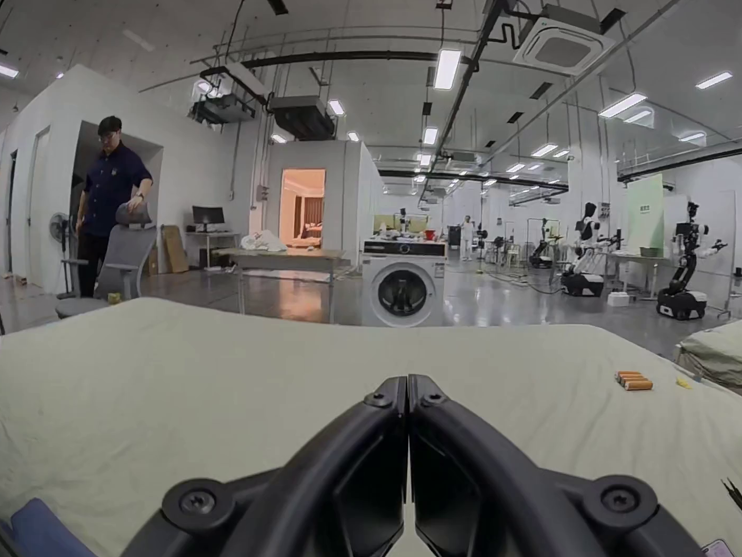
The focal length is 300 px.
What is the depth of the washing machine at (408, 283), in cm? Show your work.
Real size ≈ 56.6 cm
Opposite edges: (362, 283), (443, 283)
Apparent size = 443 − 362 = 81 px
Depth = focal length × real size ÷ apparent size = 300 × 56.6 ÷ 81 = 209.6 cm
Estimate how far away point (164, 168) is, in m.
4.040
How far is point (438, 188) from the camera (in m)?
8.082
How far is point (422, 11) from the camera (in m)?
4.567
